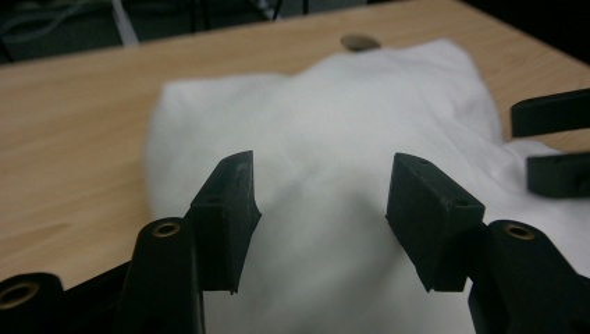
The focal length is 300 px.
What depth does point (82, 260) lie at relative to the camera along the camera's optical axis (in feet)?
0.55

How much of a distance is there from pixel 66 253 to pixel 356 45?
34.0 cm

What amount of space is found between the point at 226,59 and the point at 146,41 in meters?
1.43

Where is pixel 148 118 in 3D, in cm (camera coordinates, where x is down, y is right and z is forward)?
(-4.0, -12.2, 24.9)

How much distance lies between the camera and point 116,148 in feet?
0.74

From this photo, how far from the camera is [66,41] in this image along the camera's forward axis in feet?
4.69

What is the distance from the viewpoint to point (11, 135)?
0.23 meters

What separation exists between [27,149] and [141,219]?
0.11 meters

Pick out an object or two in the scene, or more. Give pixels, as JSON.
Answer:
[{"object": "white cloth", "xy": [334, 173]}]

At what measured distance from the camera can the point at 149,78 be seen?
0.942 feet

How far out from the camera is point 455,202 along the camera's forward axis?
0.07 meters

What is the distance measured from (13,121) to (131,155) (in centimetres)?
10.7

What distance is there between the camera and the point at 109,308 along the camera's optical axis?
0.200 ft

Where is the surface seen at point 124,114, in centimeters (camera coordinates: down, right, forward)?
(-4.4, -14.2, 25.0)

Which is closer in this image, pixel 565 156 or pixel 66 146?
pixel 565 156

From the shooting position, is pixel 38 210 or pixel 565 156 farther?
pixel 38 210

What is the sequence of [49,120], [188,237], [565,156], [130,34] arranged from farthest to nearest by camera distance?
[130,34], [49,120], [565,156], [188,237]

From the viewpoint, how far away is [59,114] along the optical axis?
0.25 m
